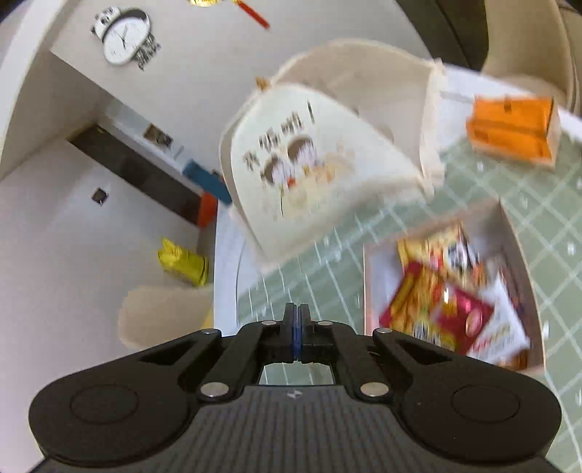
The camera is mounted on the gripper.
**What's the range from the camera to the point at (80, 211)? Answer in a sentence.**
From where the picture was taken, the point at (80, 211) is about 2.05 m away.

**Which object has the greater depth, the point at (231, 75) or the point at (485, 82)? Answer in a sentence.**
Seen from the camera, of the point at (231, 75) and the point at (485, 82) the further one is the point at (231, 75).

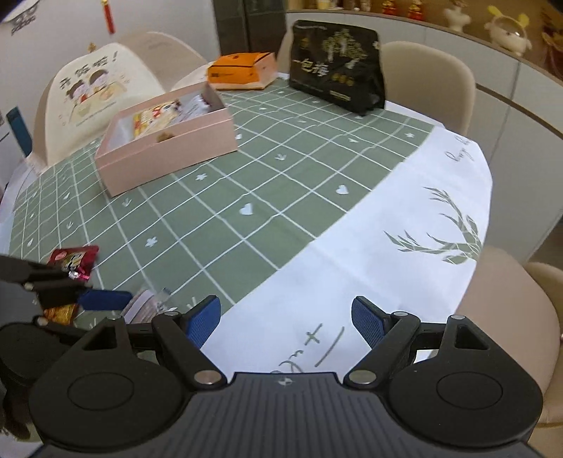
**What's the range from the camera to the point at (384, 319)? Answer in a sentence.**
From where the picture was taken, the point at (384, 319) is about 0.09 m away.

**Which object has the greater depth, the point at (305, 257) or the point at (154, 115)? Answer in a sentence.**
Seen from the camera, of the point at (305, 257) and the point at (154, 115) the further one is the point at (154, 115).

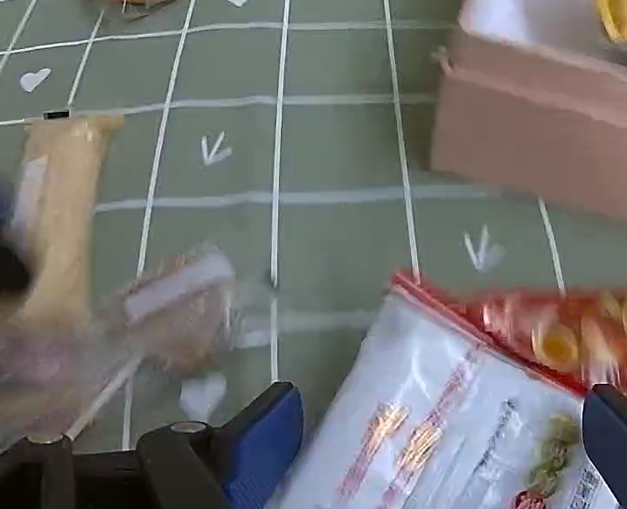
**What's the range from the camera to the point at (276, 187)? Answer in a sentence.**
From where the picture was taken, the point at (276, 187) is about 0.24 m away.

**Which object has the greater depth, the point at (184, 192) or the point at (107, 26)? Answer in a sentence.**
Seen from the camera, of the point at (184, 192) and the point at (107, 26) the further one is the point at (107, 26).

